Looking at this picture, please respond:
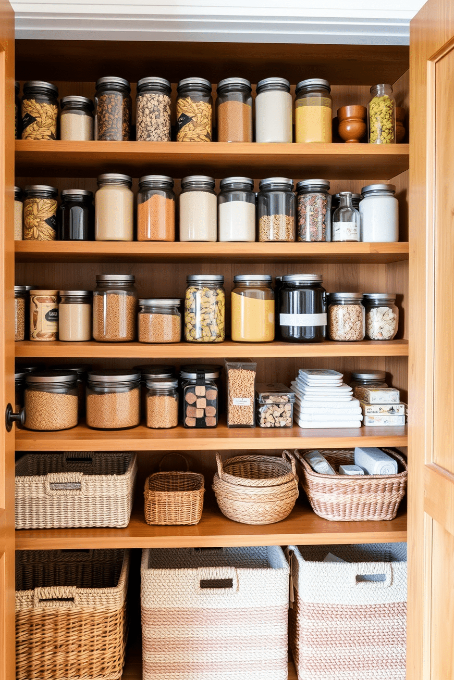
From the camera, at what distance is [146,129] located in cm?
164

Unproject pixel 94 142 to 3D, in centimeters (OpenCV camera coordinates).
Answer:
(-39, -58, 160)

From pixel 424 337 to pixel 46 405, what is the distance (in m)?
1.12

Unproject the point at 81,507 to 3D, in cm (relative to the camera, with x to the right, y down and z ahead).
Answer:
(-46, 53, 170)

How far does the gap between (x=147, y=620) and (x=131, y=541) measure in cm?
28

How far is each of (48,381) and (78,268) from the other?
50cm

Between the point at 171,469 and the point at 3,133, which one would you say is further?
the point at 171,469

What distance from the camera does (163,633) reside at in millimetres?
1714

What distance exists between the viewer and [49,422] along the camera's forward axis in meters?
1.69

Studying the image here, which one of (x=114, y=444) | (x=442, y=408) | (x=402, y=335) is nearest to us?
(x=442, y=408)

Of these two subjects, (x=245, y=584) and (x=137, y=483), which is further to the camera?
(x=137, y=483)

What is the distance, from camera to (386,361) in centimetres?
210

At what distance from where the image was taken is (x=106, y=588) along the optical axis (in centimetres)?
178

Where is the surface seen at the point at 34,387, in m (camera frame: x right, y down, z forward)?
(-0.60, 0.15, 1.69)

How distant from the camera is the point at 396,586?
1.76m

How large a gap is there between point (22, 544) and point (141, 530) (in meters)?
0.36

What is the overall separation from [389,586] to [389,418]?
531mm

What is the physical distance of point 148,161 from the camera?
5.60 ft

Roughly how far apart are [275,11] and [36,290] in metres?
1.06

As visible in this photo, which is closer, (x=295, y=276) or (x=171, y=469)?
(x=295, y=276)

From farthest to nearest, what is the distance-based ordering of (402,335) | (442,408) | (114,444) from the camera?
(402,335)
(114,444)
(442,408)

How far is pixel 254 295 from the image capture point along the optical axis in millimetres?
1701

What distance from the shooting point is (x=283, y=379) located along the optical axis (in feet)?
6.83
